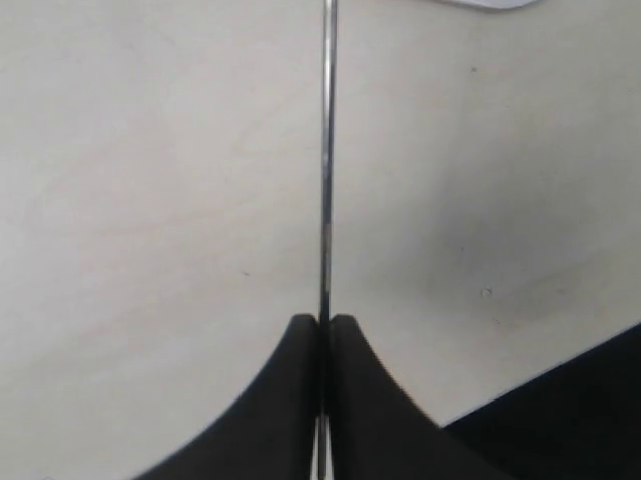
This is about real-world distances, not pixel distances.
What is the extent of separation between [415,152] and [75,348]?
0.14 meters

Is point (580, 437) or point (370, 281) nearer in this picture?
point (370, 281)

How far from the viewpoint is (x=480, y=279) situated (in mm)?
210

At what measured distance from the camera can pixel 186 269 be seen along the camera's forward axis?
0.575 feet

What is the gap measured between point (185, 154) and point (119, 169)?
22mm

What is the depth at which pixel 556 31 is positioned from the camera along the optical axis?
0.655 feet

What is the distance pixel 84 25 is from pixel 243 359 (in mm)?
125

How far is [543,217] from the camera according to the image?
0.21 metres

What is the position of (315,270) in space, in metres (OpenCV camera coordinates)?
(-0.002, 0.011, 0.189)

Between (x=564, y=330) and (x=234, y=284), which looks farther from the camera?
(x=564, y=330)

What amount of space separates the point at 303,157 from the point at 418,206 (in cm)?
5.1

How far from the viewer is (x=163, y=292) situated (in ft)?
0.57

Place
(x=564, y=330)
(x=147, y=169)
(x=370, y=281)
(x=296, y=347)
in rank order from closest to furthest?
1. (x=296, y=347)
2. (x=147, y=169)
3. (x=370, y=281)
4. (x=564, y=330)

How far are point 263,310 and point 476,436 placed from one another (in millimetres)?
114

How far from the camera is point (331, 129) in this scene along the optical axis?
18.1 centimetres

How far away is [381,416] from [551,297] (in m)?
0.17

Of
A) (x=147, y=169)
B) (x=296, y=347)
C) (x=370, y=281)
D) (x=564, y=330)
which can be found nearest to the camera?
(x=296, y=347)

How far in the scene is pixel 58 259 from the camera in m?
0.16

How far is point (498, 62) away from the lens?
19.5cm

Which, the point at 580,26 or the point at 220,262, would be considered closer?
the point at 220,262

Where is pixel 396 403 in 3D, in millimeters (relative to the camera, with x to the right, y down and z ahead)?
(12, 26, 81)

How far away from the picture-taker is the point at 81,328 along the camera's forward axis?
16.9 centimetres

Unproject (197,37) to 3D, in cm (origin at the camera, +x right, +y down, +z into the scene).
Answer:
(-4.1, -6.7, 16.3)
